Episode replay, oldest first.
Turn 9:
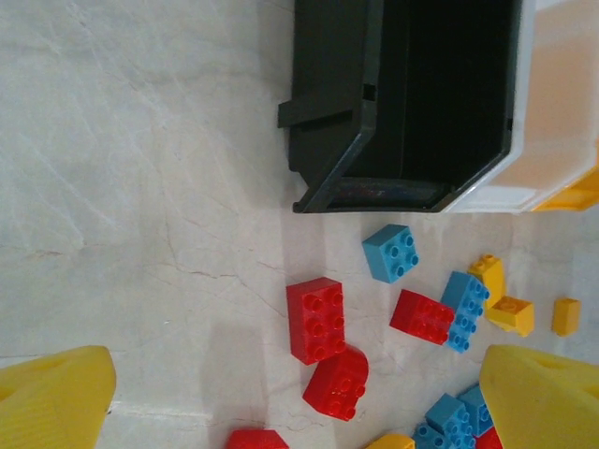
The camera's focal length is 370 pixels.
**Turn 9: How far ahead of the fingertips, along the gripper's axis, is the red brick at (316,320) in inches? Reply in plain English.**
4.4 inches forward.

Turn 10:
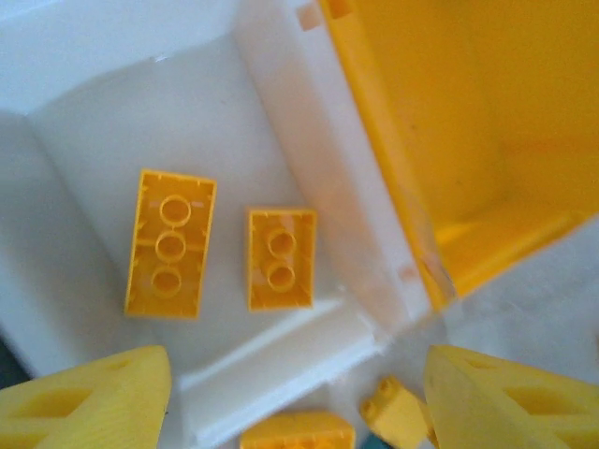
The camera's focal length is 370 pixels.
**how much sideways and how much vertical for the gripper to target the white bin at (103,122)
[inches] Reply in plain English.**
You'd go 3.4 inches to the left and 1.7 inches up.

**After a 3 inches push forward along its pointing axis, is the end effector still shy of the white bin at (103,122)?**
yep

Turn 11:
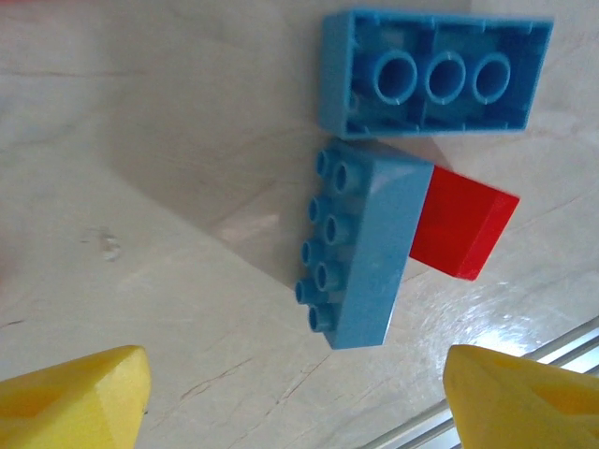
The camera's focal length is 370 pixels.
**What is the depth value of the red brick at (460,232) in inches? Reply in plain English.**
I'd say 4.7 inches.

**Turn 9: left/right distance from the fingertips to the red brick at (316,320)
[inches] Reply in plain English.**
Probably 0.5 inches to the right.

